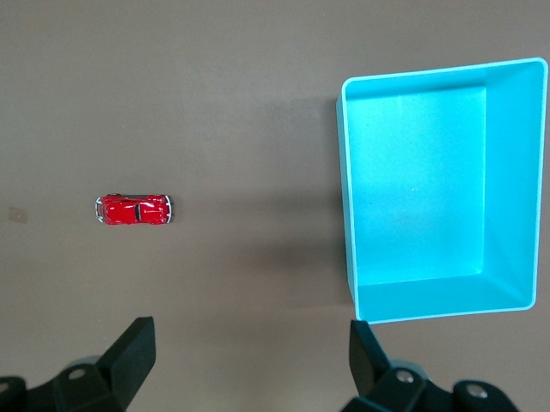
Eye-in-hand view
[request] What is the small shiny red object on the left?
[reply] It is a toy car.
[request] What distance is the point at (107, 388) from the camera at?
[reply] 10.7cm.
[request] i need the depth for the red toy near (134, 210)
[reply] 48.4cm.
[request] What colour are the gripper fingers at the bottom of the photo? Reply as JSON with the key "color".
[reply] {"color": "black"}
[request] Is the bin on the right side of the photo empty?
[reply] Yes, the bin is empty.
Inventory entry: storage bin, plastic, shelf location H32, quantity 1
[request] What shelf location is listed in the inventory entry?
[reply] Shelf location H32
